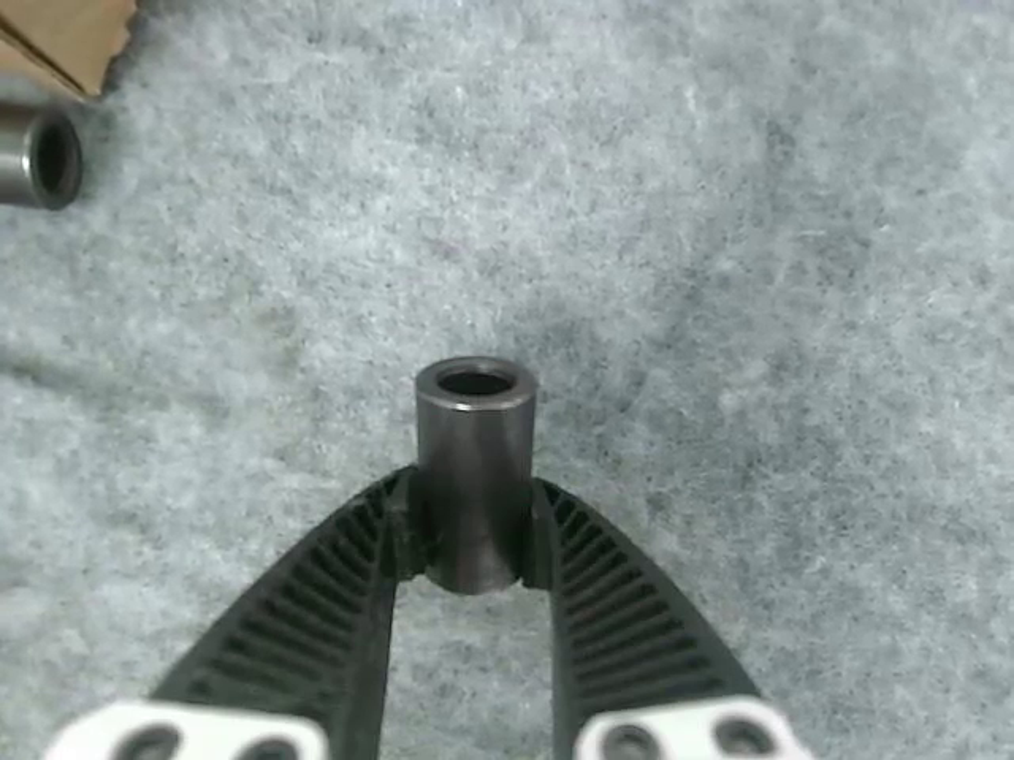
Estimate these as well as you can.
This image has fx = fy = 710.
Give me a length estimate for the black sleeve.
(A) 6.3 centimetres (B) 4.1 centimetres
(B)
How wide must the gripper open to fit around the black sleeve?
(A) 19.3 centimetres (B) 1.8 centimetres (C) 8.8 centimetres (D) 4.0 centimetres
(B)
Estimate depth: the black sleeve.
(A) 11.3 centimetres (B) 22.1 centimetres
(A)
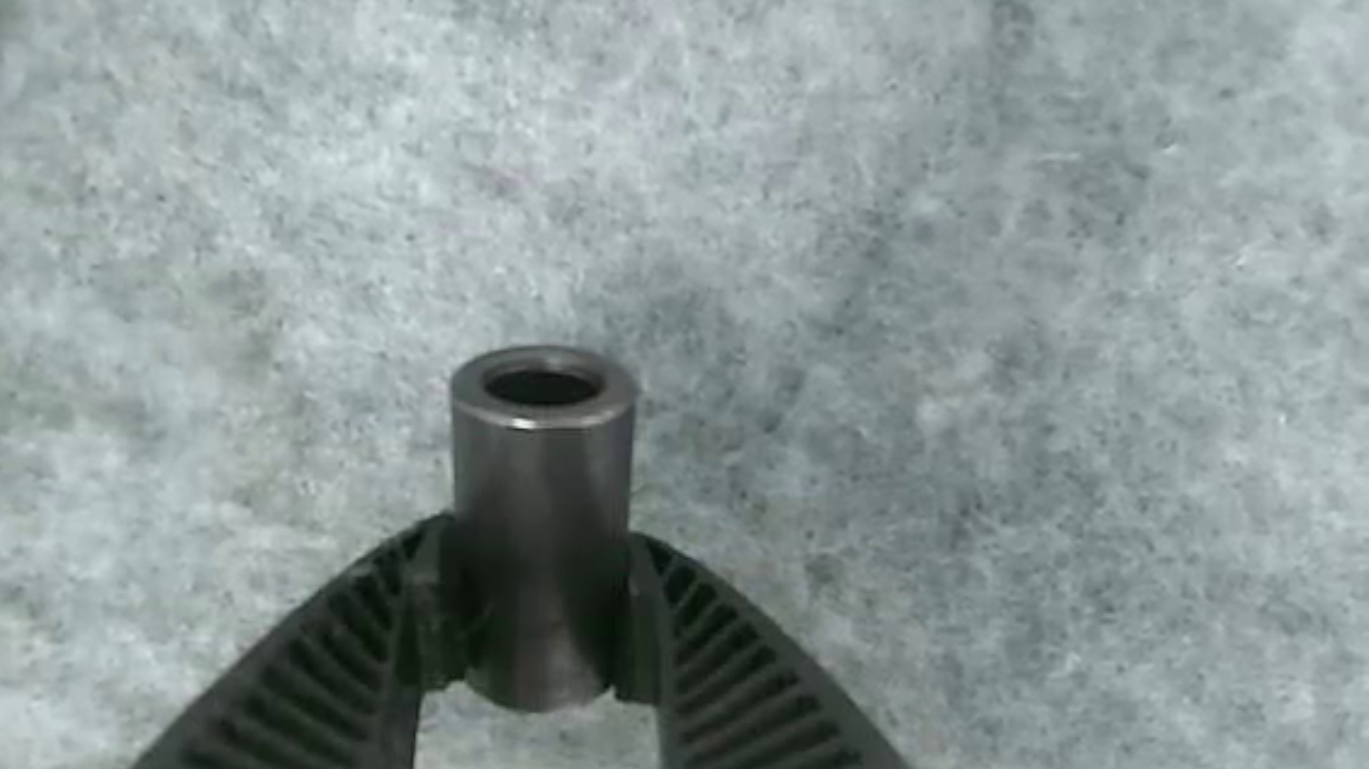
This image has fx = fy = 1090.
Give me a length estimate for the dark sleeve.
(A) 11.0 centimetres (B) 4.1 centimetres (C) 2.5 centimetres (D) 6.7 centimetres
(B)
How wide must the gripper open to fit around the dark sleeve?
1.8 centimetres
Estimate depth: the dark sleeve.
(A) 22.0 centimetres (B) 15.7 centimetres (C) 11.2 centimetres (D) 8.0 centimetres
(C)
